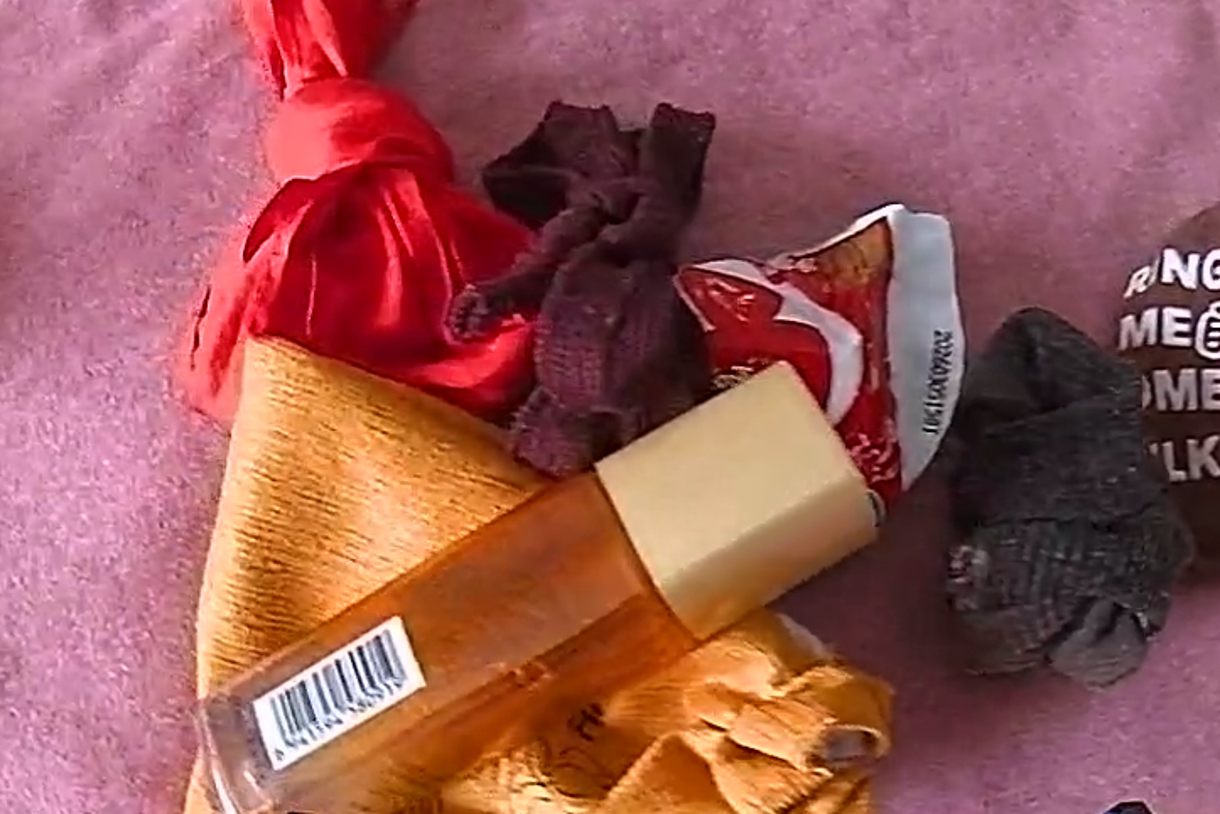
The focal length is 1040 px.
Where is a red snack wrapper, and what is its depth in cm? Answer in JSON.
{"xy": [864, 314], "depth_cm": 20.8}
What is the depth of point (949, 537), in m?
0.234
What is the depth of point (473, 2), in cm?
23.0
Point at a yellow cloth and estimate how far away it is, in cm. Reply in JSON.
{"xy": [724, 772], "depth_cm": 17.1}
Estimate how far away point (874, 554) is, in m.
0.231
